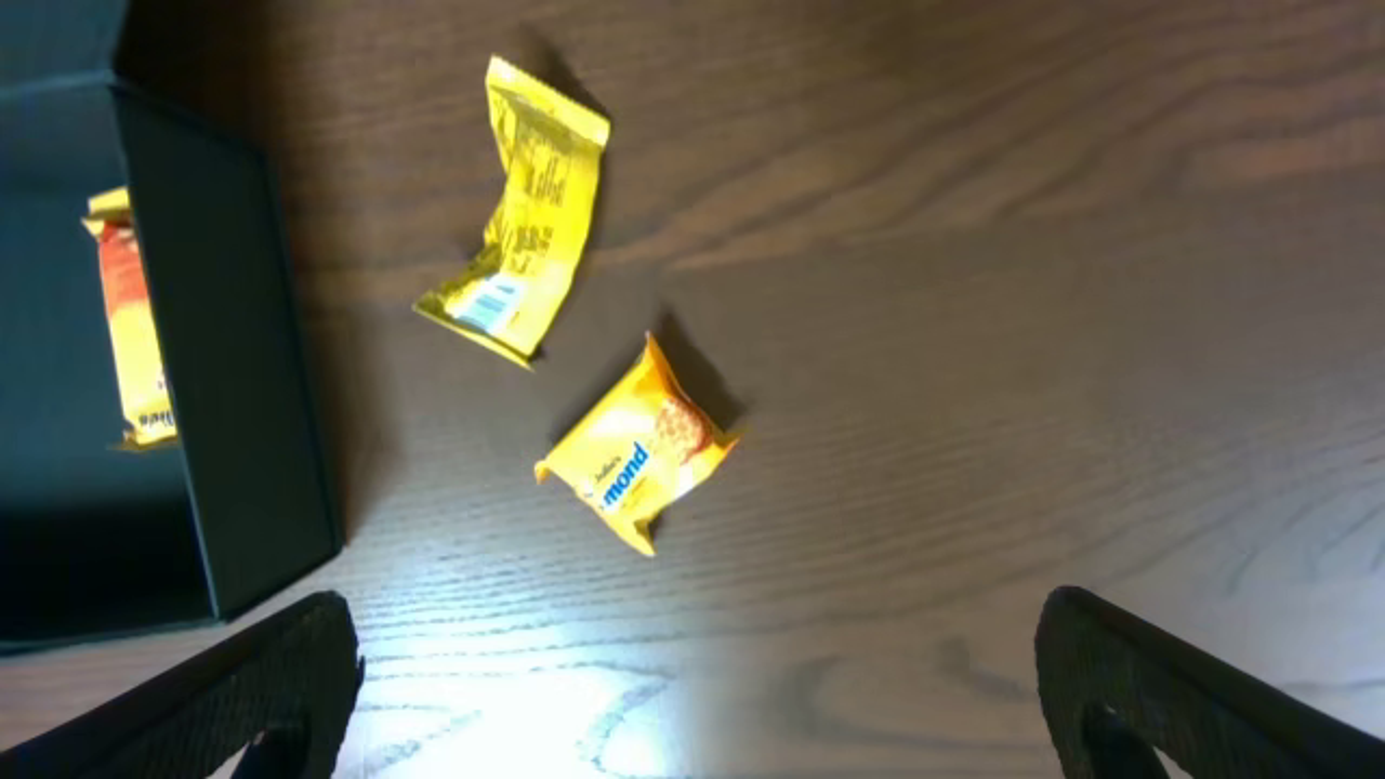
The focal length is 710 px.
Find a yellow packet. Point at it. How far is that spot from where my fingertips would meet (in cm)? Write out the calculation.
Where the fingertips would meet: pixel (684, 644), depth ≈ 9.5 cm
Yellow packet: pixel (498, 304), depth ≈ 27.1 cm
Forward = object depth − fingertip depth = 27.1 − 9.5 = 17.6 cm
Right of the fingertips ≈ -7.2 cm
Down from the fingertips ≈ -6.7 cm
Total distance = √(forward² + right² + down²) = √(17.6² + (-7.2)² + (-6.7)²) = 20.2 cm
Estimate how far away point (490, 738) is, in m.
0.318
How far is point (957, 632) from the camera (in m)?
0.314
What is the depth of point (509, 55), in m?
0.297
